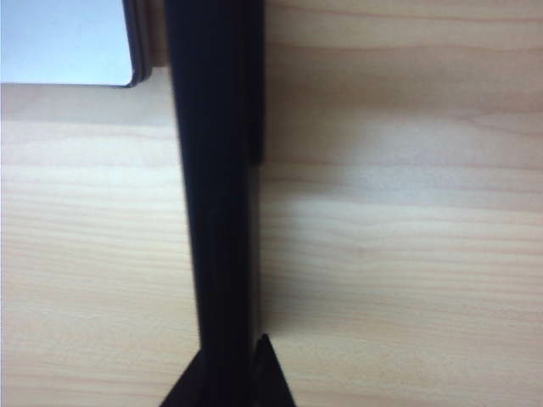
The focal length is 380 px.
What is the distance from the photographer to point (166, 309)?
179mm

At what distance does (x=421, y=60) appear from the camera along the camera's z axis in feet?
0.399

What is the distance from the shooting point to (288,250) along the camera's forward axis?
0.158 meters

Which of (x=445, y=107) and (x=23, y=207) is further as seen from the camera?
(x=23, y=207)

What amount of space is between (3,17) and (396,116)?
123 mm

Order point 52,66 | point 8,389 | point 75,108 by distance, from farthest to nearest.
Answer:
point 8,389 → point 75,108 → point 52,66

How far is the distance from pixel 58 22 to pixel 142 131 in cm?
4.3

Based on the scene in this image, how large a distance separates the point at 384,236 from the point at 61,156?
0.425 ft

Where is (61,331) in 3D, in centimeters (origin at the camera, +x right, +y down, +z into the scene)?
(-10.7, 6.5, 19.4)

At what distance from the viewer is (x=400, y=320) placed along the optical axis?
0.548 ft

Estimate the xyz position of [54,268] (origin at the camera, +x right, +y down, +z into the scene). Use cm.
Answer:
(-10.0, 3.0, 17.6)

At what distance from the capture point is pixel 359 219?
14.8 centimetres

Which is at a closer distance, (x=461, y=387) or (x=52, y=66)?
(x=52, y=66)

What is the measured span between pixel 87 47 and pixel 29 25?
0.018 metres

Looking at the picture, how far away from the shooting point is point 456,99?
4.94 inches

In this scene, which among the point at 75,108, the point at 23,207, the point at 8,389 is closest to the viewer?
the point at 75,108

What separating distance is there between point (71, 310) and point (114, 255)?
0.144 ft

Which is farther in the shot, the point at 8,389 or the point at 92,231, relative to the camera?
the point at 8,389

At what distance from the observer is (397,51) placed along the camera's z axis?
12.1cm

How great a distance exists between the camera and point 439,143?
0.434 ft

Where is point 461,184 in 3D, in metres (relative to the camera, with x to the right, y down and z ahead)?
(0.066, -0.006, 0.137)

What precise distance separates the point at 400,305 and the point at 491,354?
0.048 metres

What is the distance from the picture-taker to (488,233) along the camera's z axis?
0.474 feet
